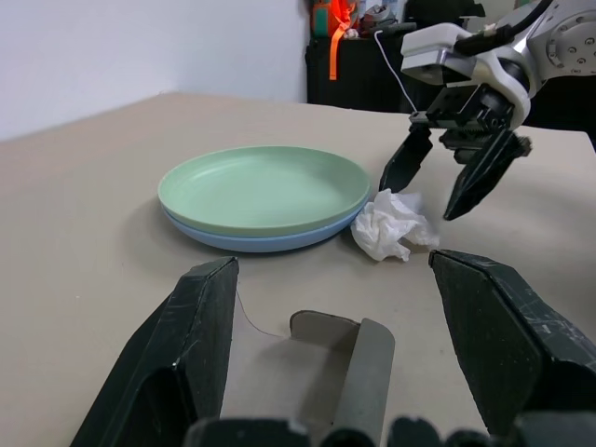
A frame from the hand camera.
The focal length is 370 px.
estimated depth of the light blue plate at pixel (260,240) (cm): 27
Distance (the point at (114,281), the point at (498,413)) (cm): 25
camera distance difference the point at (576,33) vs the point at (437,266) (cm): 15
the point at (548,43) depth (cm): 27
